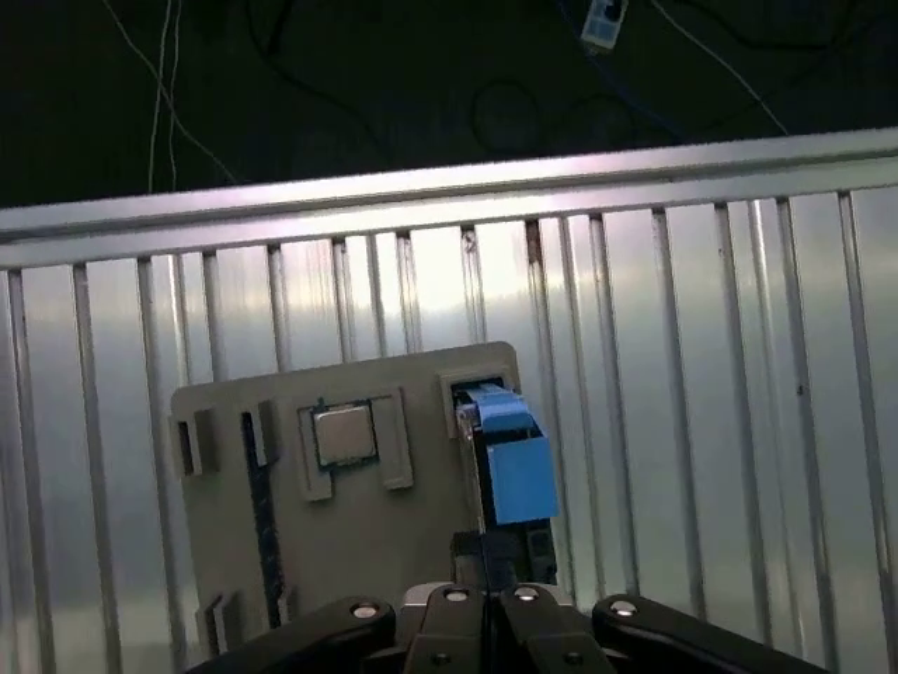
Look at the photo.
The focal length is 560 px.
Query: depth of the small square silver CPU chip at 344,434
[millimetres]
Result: 321
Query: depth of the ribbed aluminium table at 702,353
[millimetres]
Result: 347
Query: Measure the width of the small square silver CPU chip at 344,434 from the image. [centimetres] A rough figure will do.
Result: 3
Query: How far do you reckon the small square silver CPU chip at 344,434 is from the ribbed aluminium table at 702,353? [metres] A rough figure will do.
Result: 0.23
